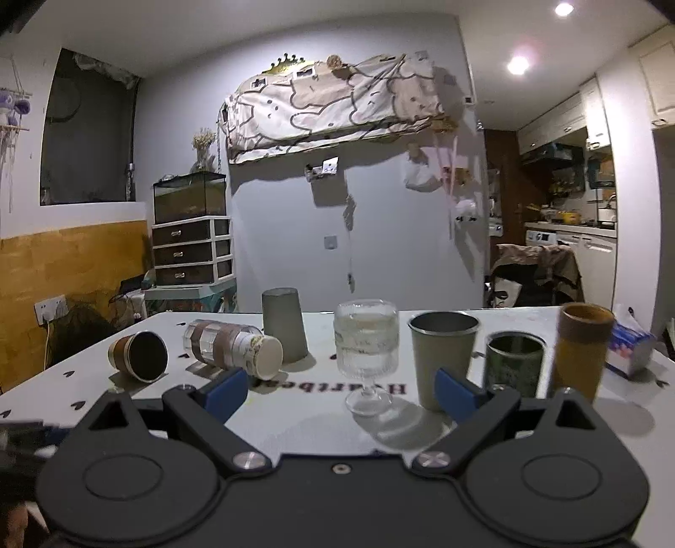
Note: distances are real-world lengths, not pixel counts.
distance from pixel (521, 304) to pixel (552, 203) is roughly 2.56 metres
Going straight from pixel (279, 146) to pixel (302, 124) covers 0.14 metres.
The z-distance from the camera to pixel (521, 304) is 1.20 metres.
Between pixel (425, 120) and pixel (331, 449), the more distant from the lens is pixel (425, 120).
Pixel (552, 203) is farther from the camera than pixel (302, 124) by 1.69 metres.
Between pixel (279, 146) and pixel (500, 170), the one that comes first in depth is pixel (279, 146).
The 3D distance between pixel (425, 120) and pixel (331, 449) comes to 1.24 metres.
